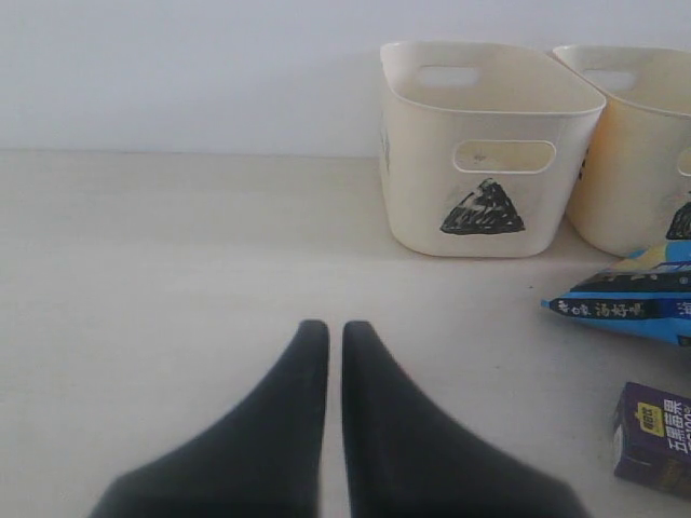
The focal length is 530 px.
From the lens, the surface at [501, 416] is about 0.327m away.
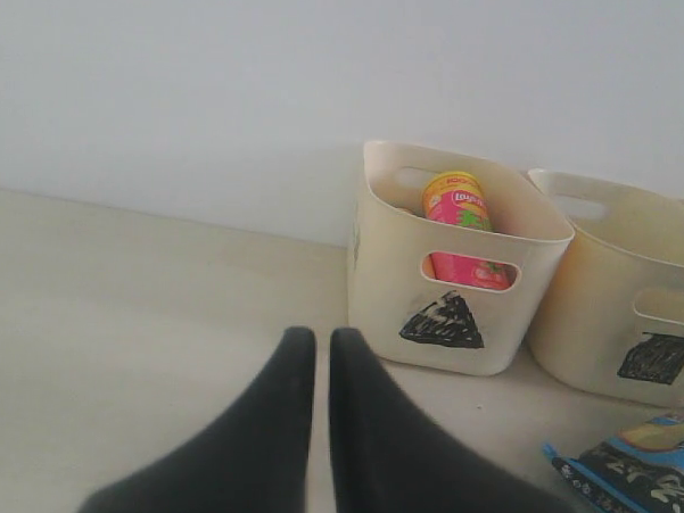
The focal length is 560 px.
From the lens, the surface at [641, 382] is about 0.491m away.
